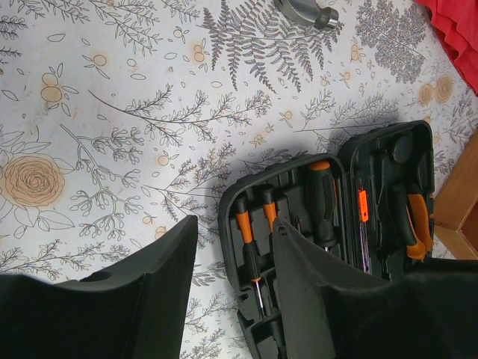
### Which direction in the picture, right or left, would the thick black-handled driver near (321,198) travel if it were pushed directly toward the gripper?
Left.

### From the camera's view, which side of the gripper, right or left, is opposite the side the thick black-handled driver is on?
Left.

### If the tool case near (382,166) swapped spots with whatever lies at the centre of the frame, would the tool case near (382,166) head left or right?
Left.

